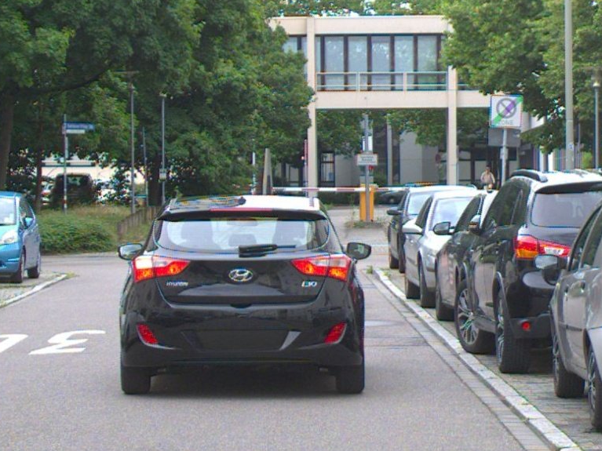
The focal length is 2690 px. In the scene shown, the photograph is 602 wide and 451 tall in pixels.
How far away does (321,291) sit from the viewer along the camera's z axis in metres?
18.8

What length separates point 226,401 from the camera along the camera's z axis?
19362 millimetres

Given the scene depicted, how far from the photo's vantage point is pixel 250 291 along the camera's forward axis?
18.7 metres

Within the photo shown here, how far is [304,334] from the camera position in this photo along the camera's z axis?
18.7 m

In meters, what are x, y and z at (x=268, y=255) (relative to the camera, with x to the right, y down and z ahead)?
(-0.23, 0.20, 18.72)

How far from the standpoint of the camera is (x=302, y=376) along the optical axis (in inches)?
756

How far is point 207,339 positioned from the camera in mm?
18579

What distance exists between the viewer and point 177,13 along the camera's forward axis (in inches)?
2723

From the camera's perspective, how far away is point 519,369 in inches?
894

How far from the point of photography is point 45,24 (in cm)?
6538

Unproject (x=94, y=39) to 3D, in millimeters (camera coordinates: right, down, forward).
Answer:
(-5204, -4662, 67726)
